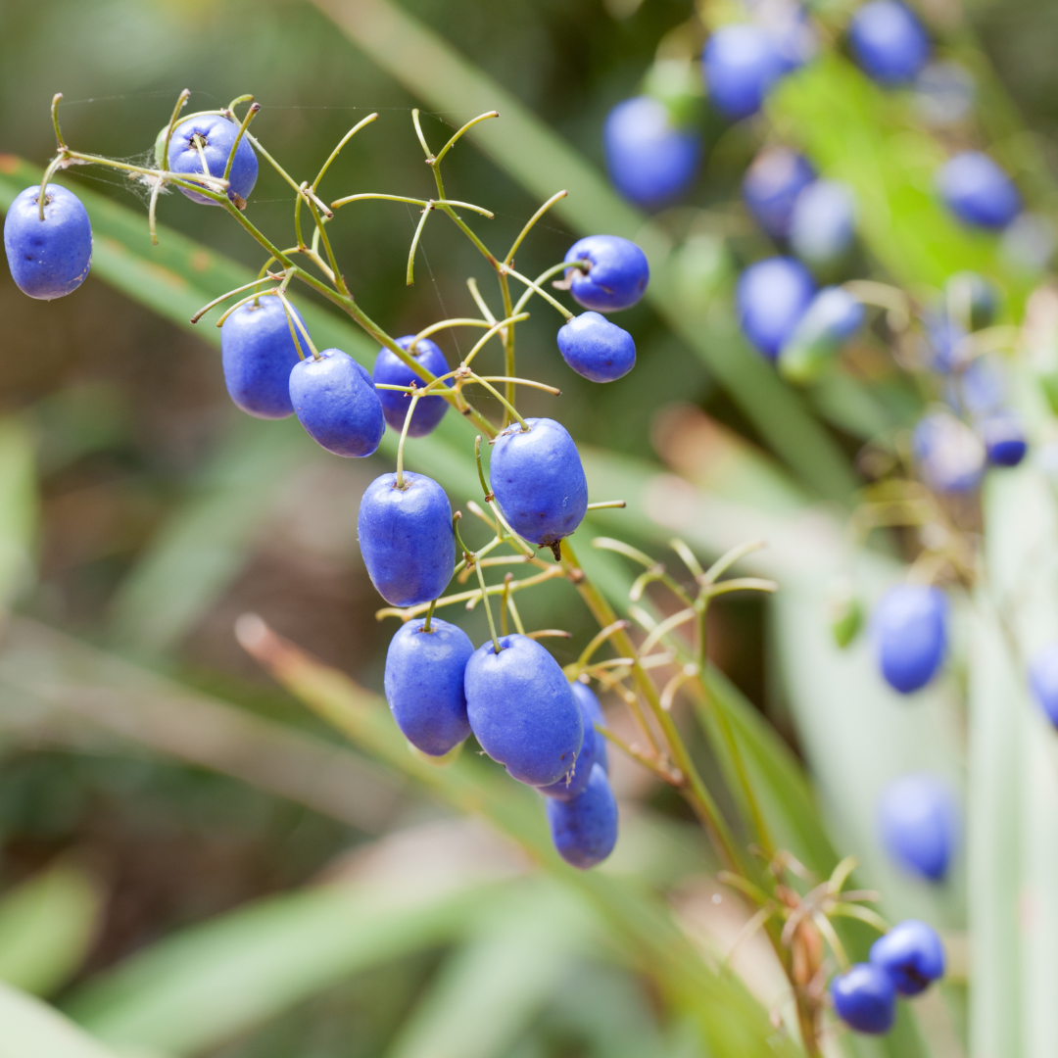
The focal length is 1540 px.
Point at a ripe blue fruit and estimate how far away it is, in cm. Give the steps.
Pixel: (523, 710)
Edges: (490, 639), (555, 781)
Size in pixels = √((555 − 490)² + (781 − 639)²) = 156 px
Actual size ≈ 1.5 cm
Depth = focal length × actual size ÷ size in pixels = 1540 × 1.5 ÷ 156 = 14.8 cm
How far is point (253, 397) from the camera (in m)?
0.156
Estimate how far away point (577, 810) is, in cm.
16.2
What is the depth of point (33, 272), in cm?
14.9
